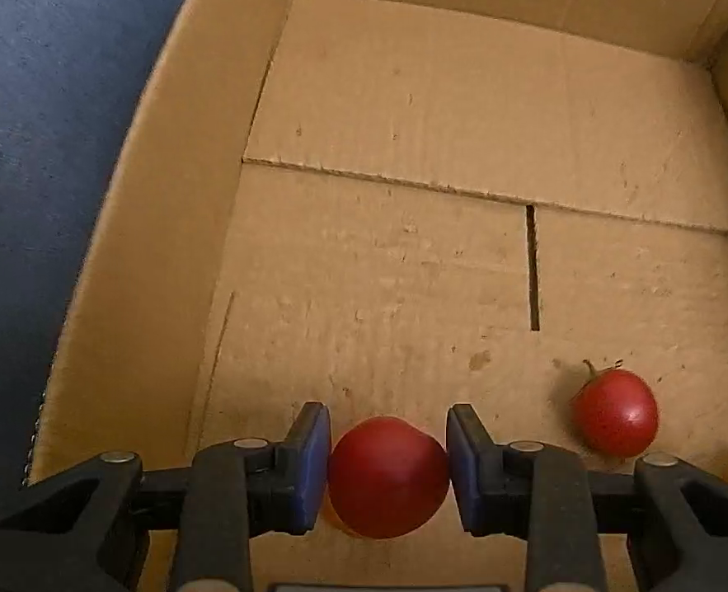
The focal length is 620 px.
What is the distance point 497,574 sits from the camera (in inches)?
8.00

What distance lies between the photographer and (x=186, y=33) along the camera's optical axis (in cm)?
17.5

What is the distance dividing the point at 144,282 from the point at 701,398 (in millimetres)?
226

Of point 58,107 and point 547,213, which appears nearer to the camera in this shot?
point 58,107

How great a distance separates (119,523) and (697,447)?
231 mm

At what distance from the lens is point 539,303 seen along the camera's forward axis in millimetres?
255

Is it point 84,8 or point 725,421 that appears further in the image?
point 725,421

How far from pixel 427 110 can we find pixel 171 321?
16.8 centimetres

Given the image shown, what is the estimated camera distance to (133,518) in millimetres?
91

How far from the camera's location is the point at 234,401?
0.225 m

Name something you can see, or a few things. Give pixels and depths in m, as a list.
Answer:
- small red tomato (617,411): 0.208 m
- red fruit (388,479): 0.146 m

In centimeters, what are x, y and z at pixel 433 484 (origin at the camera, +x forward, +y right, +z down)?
(14.7, 1.7, 4.7)

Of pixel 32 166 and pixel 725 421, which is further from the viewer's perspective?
pixel 725 421

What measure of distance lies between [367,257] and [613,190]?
12.9 centimetres

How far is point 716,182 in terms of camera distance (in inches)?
11.24

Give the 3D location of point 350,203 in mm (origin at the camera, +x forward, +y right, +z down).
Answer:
(268, -6, -41)

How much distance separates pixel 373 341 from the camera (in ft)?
0.793

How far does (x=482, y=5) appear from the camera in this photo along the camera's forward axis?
0.319m
